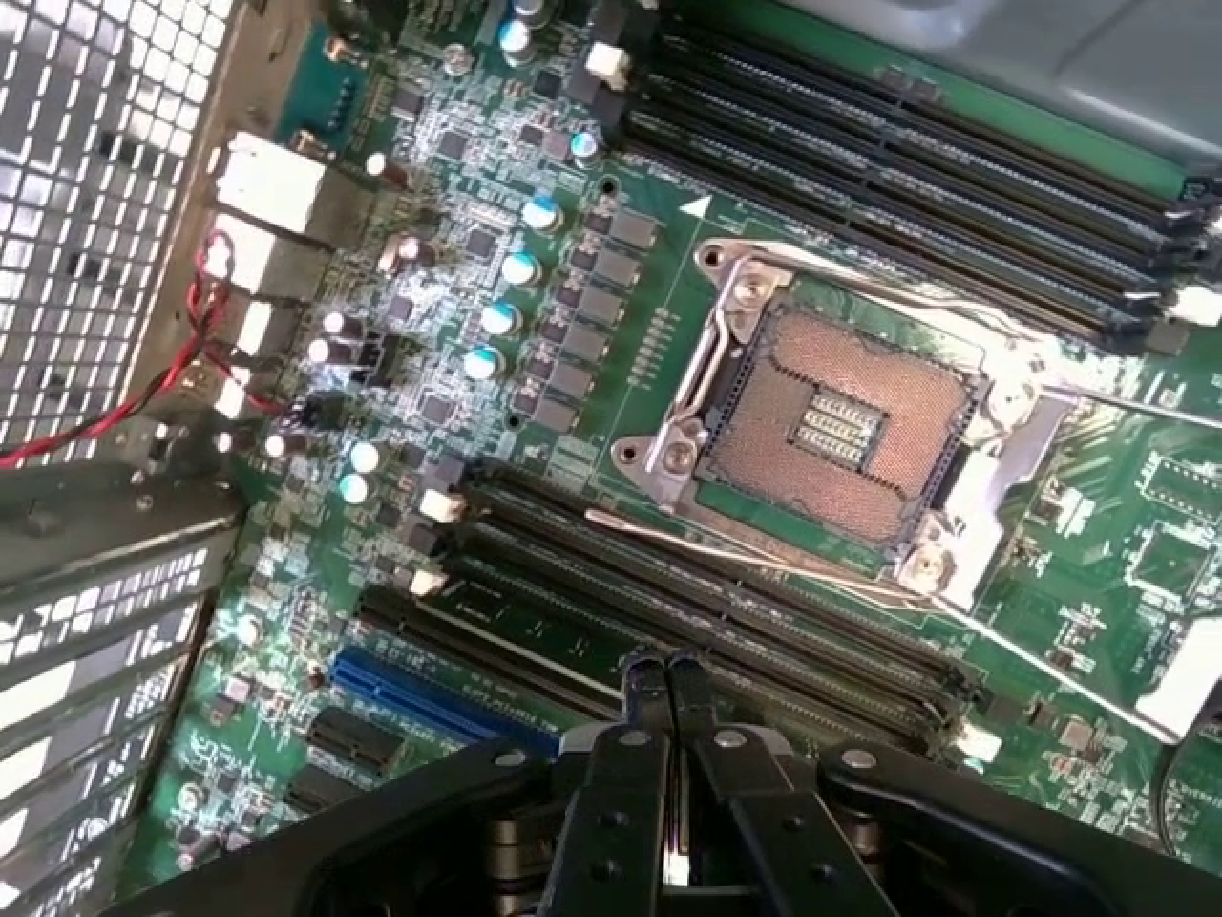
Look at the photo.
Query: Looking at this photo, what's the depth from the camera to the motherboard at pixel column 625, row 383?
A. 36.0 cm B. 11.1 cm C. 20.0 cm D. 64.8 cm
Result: C.
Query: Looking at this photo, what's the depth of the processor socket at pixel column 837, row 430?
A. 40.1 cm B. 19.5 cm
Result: B.
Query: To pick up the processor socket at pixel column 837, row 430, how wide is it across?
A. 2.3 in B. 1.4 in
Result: A.
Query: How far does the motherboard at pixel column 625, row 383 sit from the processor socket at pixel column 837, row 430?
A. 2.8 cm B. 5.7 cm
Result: B.
